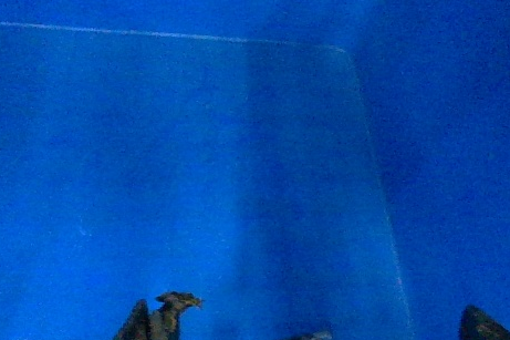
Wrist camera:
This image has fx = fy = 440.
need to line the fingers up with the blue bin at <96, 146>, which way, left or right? Left.
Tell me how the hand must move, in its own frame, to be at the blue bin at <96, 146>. Left by 12.6 cm; down by 3.0 cm; forward by 18.5 cm.
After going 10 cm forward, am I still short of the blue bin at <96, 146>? Yes.
